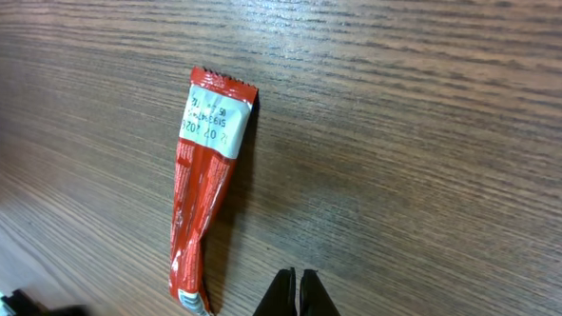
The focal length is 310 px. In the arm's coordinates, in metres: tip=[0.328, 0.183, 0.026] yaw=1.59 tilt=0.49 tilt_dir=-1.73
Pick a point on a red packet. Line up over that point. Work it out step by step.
Red packet: at (222, 96)
Spot straight below the gripper: (340, 227)
Offset right in the image ~ -0.053 m
Offset up in the image ~ 0.050 m
Image right, in the arm's axes = (cos(yaw), sin(yaw)) = (cos(1.59), sin(1.59)) = (-0.019, 1.000)
Image up, in the arm's axes = (-sin(yaw), cos(yaw)) = (-1.000, -0.019)
Move = offset right * image right + offset up * image up = -0.053 * (-0.019, 1.000) + 0.050 * (-1.000, -0.019) = (-0.049, -0.054) m
Goal = tip + move = (0.328, 0.183) + (-0.049, -0.054) = (0.279, 0.129) m
Length of the move = sqrt((-0.049)**2 + (-0.054)**2) = 0.073 m
Already lined up (within 0.02 m)? 0.073 >= 0.02, so no
